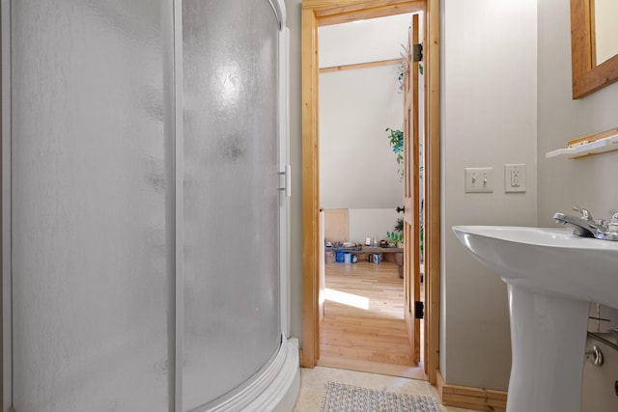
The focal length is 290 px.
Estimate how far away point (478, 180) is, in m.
1.29
